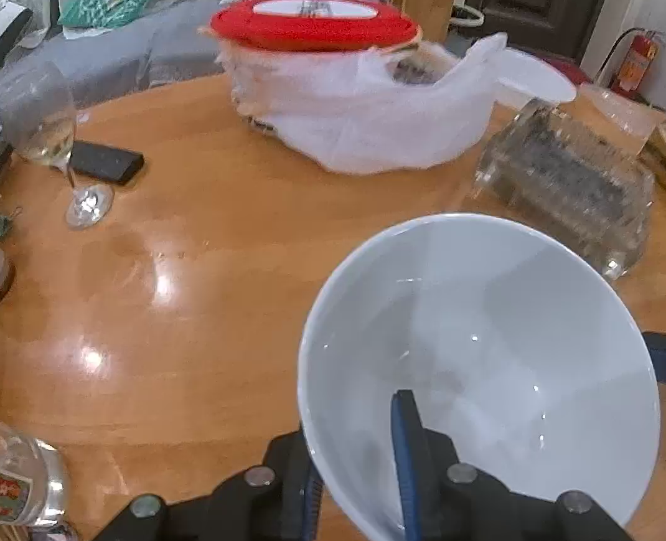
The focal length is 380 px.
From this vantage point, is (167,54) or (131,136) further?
(167,54)

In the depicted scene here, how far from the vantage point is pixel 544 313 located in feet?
0.436

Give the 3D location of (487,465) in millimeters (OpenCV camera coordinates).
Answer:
(59, 75, 125)

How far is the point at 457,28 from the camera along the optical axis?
3.485ft

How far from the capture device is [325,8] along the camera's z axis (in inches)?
10.44

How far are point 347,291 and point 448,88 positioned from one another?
189mm

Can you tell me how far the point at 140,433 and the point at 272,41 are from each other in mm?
261

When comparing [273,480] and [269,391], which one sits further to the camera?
[269,391]

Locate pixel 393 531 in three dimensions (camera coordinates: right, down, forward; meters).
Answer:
(0.013, 0.061, 0.074)

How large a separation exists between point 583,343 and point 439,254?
0.222 ft

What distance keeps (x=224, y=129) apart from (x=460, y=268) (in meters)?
0.291

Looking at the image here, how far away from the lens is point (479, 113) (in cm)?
25.7

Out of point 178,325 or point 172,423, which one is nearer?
point 172,423

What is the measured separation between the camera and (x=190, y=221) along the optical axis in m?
0.274

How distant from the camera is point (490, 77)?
238 millimetres

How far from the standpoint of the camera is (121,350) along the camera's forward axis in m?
0.214

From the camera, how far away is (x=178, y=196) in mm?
291

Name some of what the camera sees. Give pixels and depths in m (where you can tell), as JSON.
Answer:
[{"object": "wine glass", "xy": [51, 132]}, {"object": "white bag", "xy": [350, 88], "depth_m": 0.231}, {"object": "large white bowl", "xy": [487, 356], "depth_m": 0.144}, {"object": "wooden table", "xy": [213, 269], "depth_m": 0.250}, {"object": "clear packet", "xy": [567, 182]}, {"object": "black phone", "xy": [107, 163], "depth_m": 0.304}]
